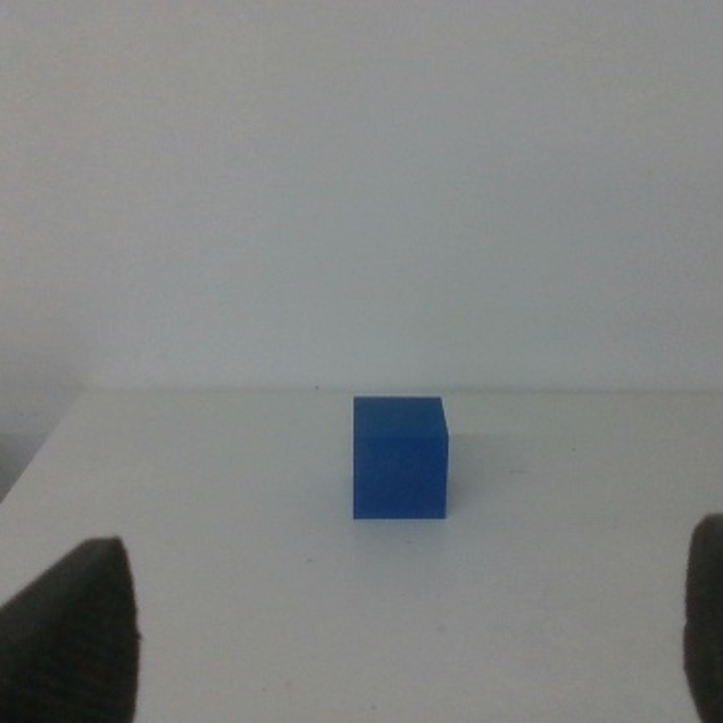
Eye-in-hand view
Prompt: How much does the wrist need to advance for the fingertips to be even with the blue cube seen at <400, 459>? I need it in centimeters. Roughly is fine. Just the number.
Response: 33

